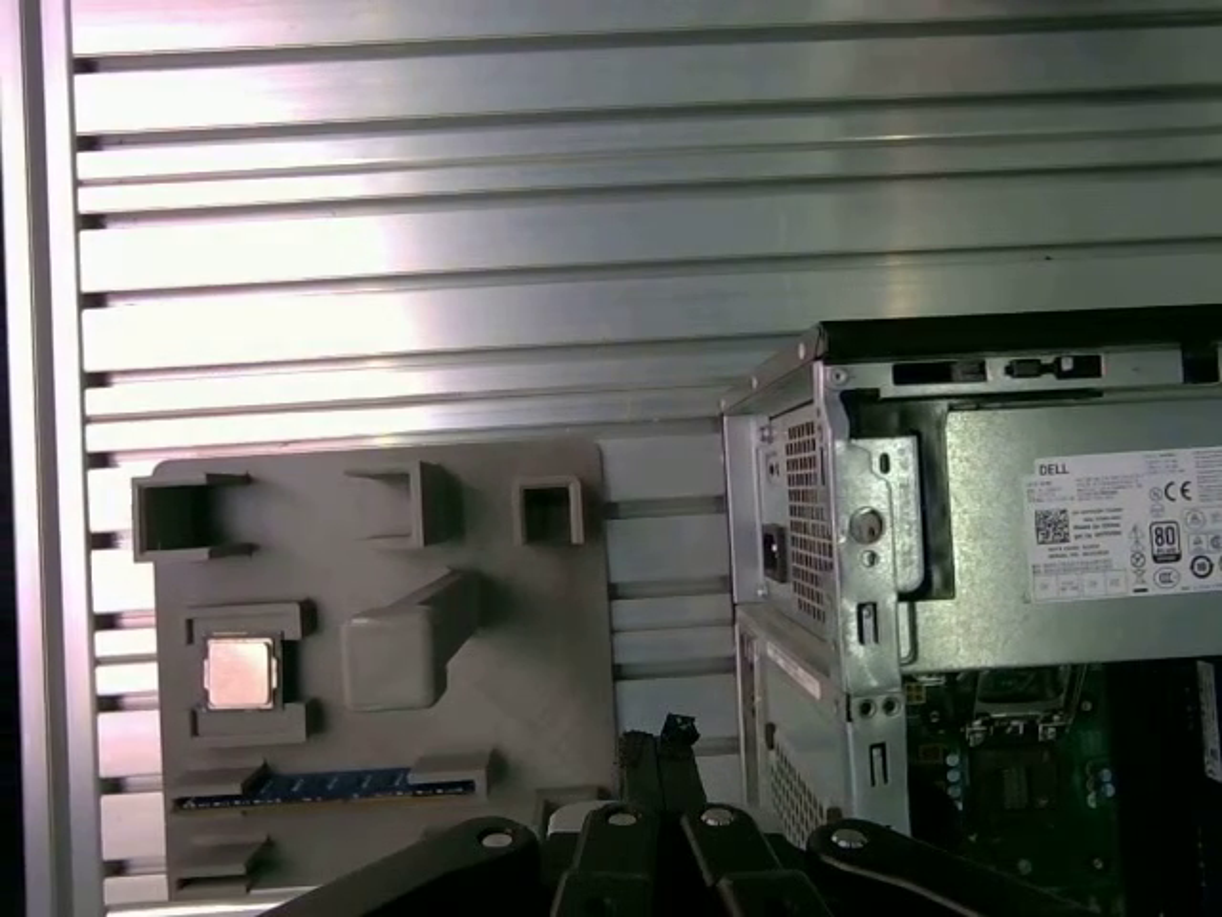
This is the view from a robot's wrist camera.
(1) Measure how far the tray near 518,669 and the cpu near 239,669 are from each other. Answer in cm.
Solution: 13.0 centimeters
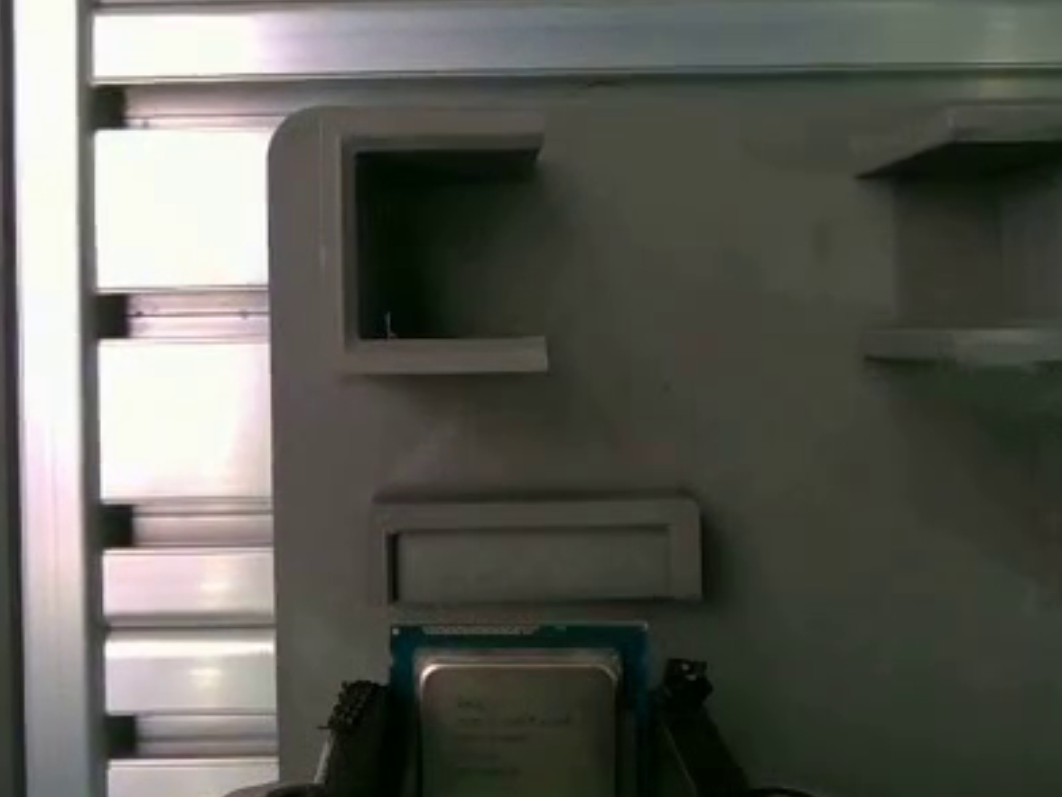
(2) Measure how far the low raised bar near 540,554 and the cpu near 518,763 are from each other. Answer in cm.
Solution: 4.2 centimeters
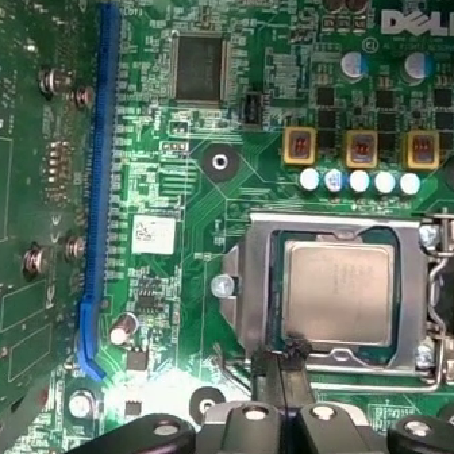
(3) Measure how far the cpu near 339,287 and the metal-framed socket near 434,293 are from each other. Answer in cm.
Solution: 2.9 centimeters
